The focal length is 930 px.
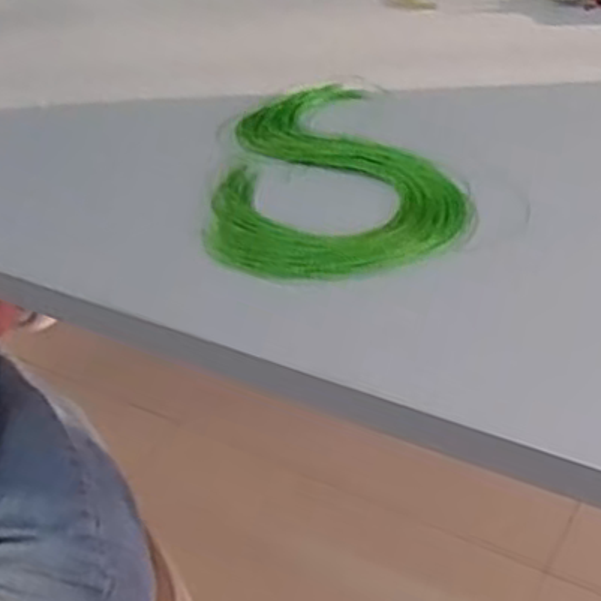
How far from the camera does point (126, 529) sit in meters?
0.693

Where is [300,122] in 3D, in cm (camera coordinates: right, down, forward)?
(0.1, -10.9, 57.0)

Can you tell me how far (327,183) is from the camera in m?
0.513

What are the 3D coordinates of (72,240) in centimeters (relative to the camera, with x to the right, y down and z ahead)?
(-24.9, -6.7, 106.4)

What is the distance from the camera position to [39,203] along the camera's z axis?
3.267 ft

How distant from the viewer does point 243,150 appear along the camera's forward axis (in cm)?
54.7

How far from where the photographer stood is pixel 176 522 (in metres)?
1.098

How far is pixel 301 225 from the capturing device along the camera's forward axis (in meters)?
0.485

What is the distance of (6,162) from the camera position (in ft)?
3.036

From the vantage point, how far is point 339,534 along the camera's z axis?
1.189 metres

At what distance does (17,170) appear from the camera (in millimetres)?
946

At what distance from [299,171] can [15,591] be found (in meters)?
0.284

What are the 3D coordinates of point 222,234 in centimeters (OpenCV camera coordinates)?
(-3.9, -3.4, 48.6)
